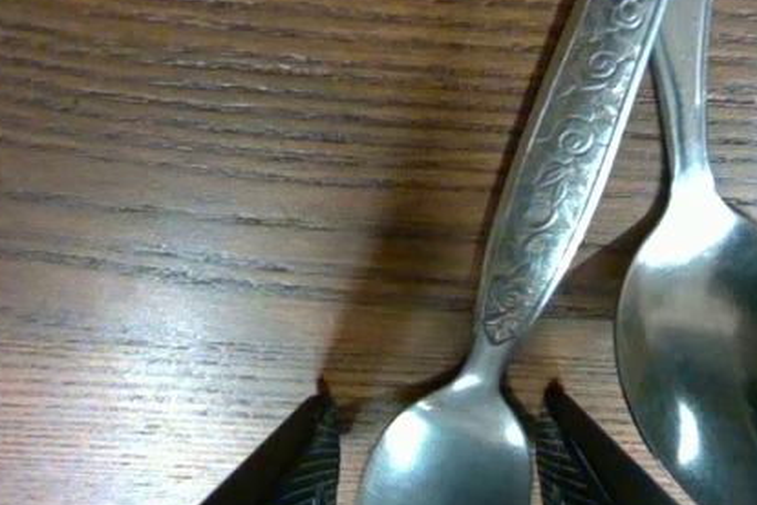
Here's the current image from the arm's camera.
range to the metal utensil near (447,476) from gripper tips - 0.9 cm
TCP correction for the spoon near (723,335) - 3.9 cm to the right and 2.3 cm up
